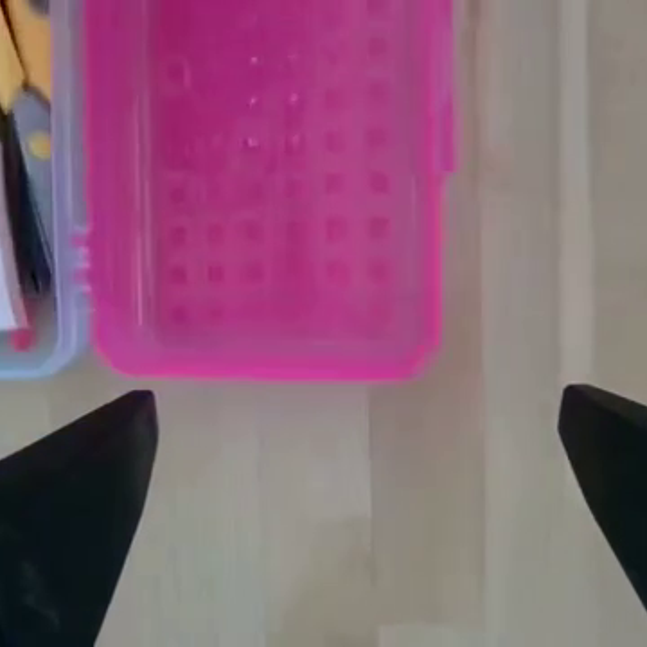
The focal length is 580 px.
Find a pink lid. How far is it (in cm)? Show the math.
Position in the image: (259, 200)
Endpoints: (87, 190), (443, 190)
Span in the image = 443 − 87 = 356 px
True span ≈ 13.4 cm
Distance = focal length × true span / span in the image = 580 × 13.4 / 356 = 21.8 cm
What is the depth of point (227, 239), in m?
0.240
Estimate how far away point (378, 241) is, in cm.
22.6
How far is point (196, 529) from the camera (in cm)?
25.1
